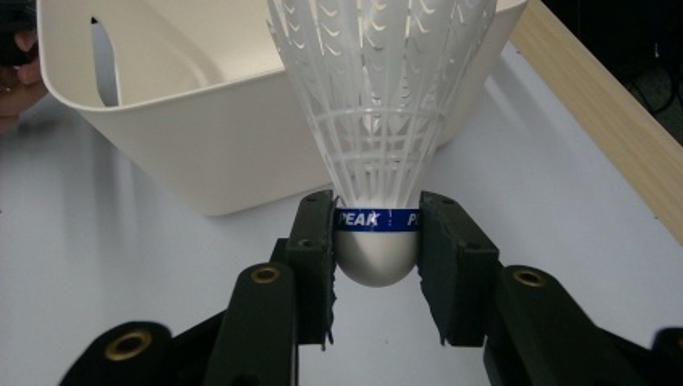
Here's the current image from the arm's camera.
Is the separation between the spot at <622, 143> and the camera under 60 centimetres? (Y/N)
Y

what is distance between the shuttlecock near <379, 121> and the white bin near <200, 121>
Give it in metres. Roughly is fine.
about 0.12 metres

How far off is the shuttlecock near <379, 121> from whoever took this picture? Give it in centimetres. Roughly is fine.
about 8 centimetres

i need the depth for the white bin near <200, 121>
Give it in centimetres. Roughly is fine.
about 17 centimetres

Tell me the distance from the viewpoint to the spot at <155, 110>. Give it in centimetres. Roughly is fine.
about 16 centimetres

